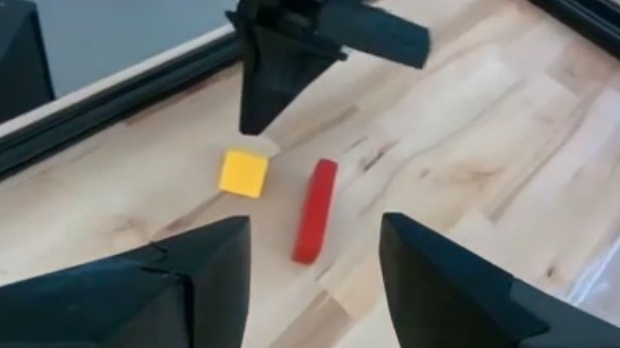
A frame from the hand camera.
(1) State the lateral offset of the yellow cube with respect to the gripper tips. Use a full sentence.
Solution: The left-right offset of the yellow cube with respect to the end effector is 0.029 m left.
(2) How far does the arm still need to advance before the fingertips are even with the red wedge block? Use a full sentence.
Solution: To be level with the red wedge block, the gripper must still advance 0.250 m.
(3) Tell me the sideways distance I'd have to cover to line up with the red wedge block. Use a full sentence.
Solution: Measured left/right from the fingertips, the red wedge block sits 0.030 m right.
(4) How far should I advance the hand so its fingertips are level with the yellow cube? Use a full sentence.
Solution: The axial distance from the jaws to the yellow cube is 0.251 m.
